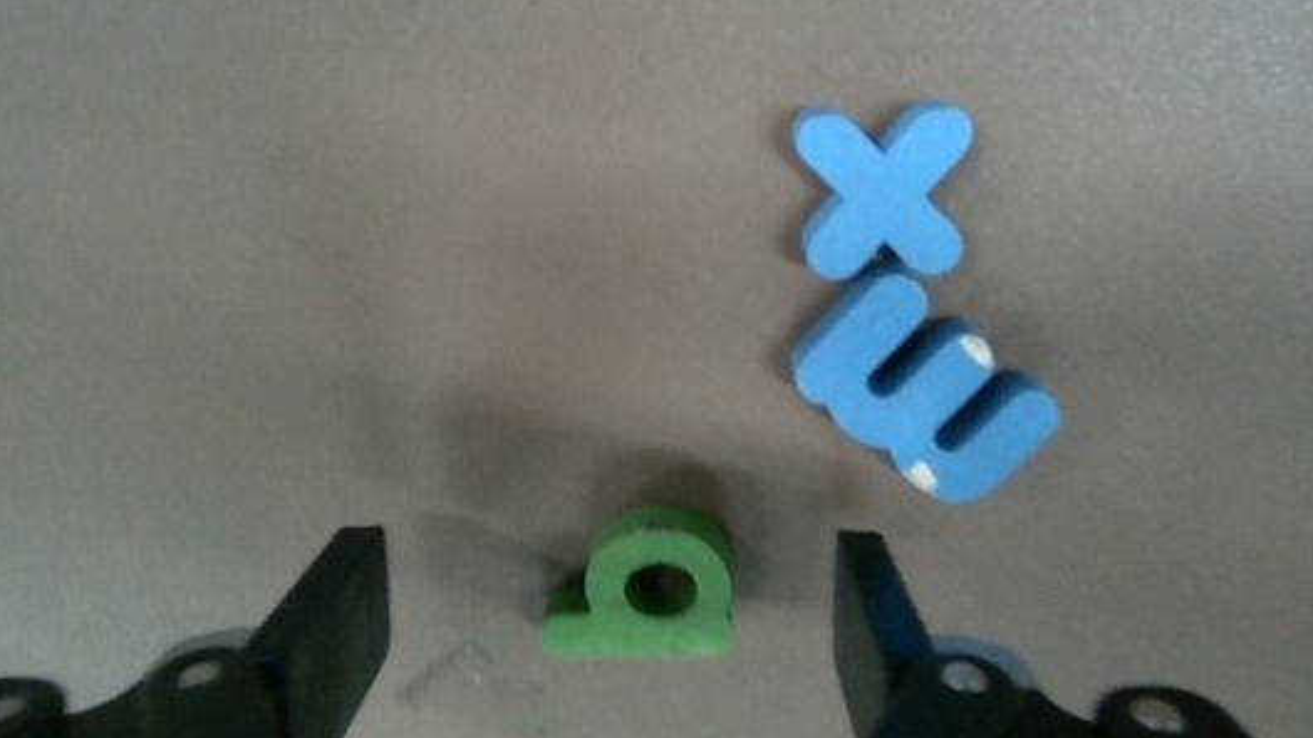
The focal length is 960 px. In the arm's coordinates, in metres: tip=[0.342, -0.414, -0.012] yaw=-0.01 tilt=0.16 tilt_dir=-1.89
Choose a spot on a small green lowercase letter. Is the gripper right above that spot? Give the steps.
Small green lowercase letter: pixel (647, 588)
Where the gripper would land: (609, 601)
Gap right in the image ≈ 0.007 m
Gap up in the image ≈ 0.003 m
Image right, in the arm's axes = (cos(yaw), sin(yaw)) = (cos(-0.01), sin(-0.01)) = (1.000, -0.010)
Image up, in the arm's axes = (-sin(yaw), cos(yaw)) = (0.010, 1.000)
Move = gap right × image right + gap up × image up = 0.007 × (1.000, -0.010) + 0.003 × (0.010, 1.000) = (0.007, 0.003) m
New position = tip + move = (0.342, -0.414) + (0.007, 0.003) = (0.349, -0.411) m
Length of the move = √(0.007² + 0.003²) = 0.008 m
Lined up (within 0.02 m)? 0.008 < 0.02, so yes
